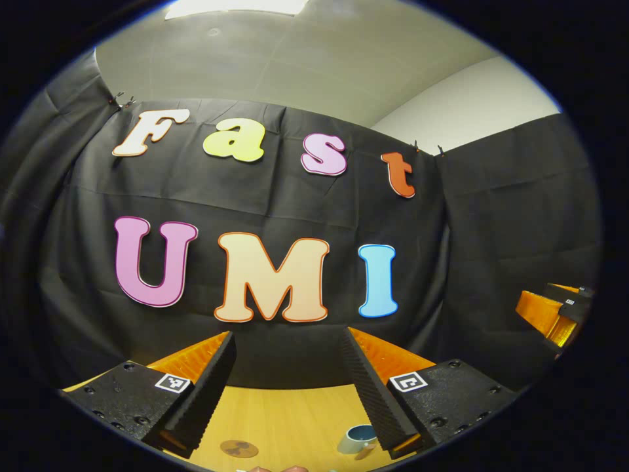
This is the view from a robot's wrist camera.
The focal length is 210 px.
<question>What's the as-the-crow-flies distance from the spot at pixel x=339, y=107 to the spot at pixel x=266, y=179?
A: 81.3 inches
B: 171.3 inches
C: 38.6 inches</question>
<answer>A</answer>
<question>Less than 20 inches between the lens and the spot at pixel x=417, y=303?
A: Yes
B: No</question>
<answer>B</answer>
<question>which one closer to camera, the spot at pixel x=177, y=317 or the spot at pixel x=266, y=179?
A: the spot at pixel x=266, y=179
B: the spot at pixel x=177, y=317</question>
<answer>B</answer>
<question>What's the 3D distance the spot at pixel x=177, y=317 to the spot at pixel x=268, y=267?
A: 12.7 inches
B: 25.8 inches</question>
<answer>A</answer>
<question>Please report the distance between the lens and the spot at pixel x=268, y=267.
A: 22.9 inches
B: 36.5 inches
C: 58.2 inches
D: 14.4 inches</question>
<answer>A</answer>
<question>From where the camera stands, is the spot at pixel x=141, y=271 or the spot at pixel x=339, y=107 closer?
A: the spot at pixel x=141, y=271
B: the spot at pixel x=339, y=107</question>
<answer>A</answer>
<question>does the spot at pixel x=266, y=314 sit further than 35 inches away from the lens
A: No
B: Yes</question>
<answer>A</answer>
